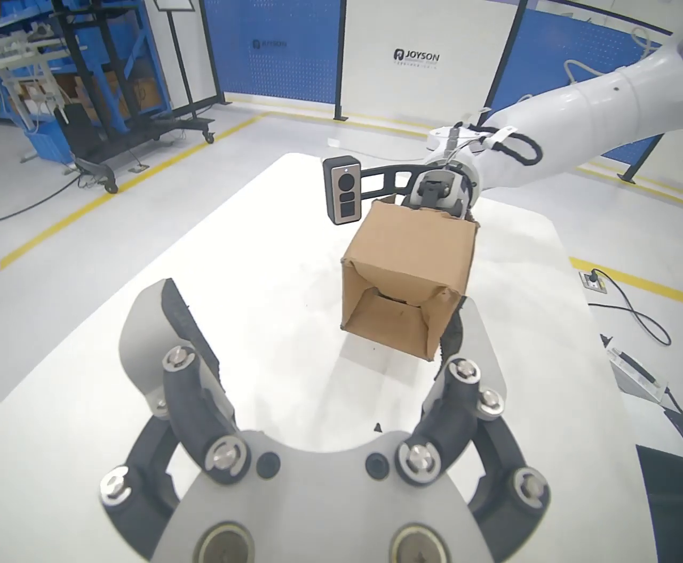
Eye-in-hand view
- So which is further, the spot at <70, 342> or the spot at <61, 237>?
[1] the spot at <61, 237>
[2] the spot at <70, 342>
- [1]
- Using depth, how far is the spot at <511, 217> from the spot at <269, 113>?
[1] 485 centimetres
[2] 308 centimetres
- [2]
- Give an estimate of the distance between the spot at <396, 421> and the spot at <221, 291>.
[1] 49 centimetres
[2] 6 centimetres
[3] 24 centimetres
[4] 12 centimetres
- [3]
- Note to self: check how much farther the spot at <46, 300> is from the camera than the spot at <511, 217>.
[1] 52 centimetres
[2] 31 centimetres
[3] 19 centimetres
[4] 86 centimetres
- [1]
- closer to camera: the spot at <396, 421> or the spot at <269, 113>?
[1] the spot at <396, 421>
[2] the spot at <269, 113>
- [1]
